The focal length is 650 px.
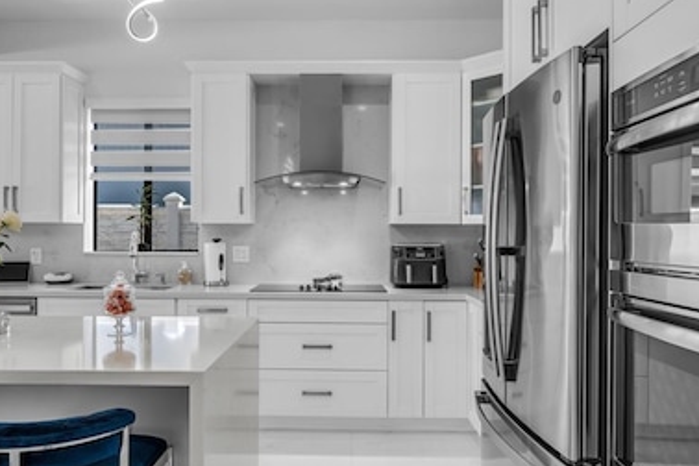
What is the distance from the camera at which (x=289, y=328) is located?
4.14m

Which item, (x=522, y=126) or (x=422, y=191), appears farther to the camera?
(x=422, y=191)

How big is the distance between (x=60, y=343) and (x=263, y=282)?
2668mm

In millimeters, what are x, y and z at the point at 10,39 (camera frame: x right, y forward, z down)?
(-2578, 4881, -1464)

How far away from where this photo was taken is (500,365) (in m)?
2.15

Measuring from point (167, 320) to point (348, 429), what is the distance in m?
1.94

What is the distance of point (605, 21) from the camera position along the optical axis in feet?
5.41

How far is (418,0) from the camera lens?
4.48 metres

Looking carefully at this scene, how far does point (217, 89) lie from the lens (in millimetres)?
4443

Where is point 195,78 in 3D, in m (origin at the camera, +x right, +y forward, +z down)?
(-1.06, 4.44, -1.06)

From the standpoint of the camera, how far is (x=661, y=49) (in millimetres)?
1344

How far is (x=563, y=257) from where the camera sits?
171 centimetres

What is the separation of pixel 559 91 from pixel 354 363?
275 cm

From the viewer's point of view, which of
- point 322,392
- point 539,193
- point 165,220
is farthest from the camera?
point 165,220

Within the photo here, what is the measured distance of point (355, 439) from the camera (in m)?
4.03

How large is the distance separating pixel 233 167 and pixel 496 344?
276 centimetres

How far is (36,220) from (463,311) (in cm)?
300

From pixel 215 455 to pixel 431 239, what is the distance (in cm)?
312

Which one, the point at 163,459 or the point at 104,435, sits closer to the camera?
the point at 104,435

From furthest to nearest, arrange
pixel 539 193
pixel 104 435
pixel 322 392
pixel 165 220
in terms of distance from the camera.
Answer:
1. pixel 165 220
2. pixel 322 392
3. pixel 539 193
4. pixel 104 435

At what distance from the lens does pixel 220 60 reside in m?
4.81

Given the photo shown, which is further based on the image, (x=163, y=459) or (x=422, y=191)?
(x=422, y=191)

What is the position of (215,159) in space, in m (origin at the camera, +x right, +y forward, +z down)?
(-0.93, 4.45, -0.50)
